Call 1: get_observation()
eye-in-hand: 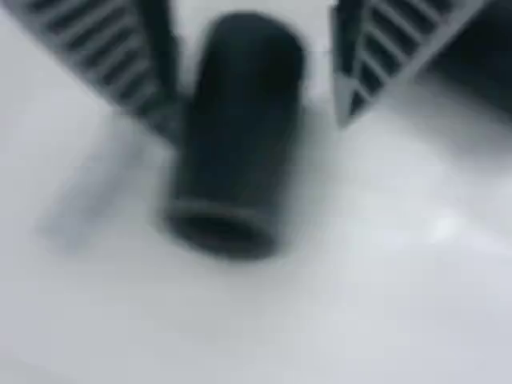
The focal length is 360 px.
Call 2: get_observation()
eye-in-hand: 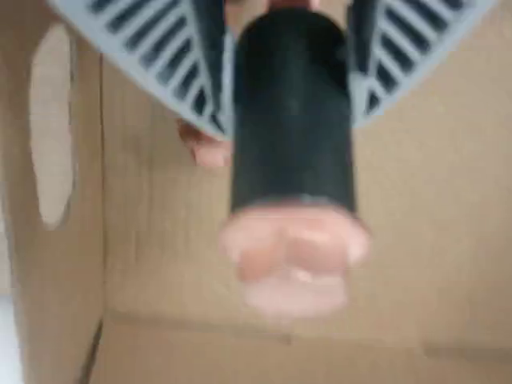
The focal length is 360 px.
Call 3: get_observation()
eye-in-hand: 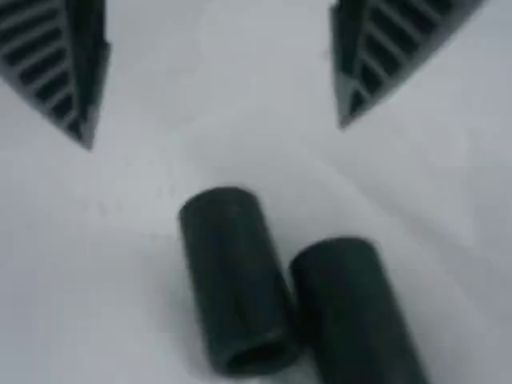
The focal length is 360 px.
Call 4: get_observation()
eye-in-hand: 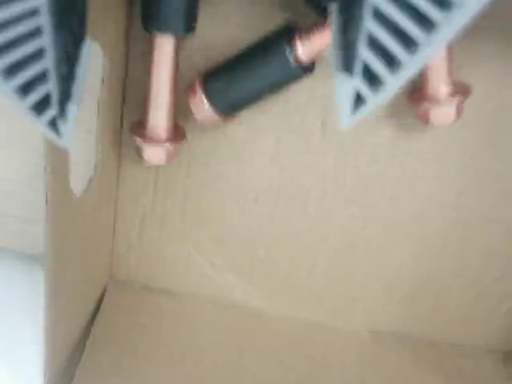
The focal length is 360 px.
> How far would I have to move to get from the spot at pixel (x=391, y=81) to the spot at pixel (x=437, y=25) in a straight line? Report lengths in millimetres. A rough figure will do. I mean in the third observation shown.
14 millimetres
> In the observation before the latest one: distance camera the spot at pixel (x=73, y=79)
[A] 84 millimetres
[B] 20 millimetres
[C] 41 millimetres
[A] 84 millimetres
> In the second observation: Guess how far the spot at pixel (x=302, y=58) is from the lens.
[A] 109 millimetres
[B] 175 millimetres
[A] 109 millimetres
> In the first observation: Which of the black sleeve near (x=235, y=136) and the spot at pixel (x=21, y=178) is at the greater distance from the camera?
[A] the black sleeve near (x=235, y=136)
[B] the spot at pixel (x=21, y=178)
[B] the spot at pixel (x=21, y=178)
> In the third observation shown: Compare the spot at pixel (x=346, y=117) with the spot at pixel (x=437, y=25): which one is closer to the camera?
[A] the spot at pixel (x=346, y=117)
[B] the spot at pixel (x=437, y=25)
[B] the spot at pixel (x=437, y=25)
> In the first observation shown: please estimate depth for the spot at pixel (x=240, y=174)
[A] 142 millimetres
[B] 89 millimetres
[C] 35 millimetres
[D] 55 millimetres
[B] 89 millimetres
